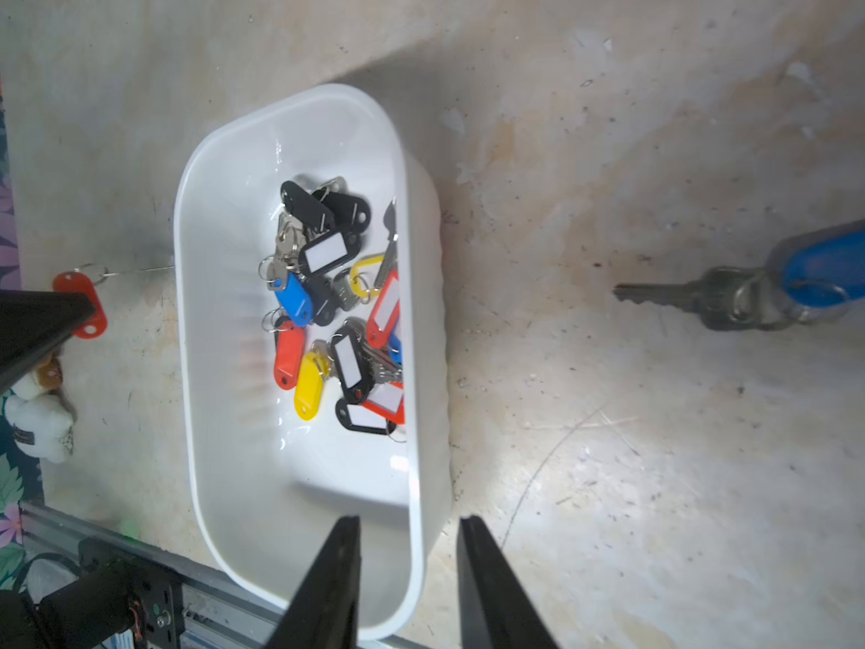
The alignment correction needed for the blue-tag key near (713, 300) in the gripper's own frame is 13 centimetres to the right and 3 centimetres up.
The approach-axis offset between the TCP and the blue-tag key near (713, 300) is 8 centimetres.
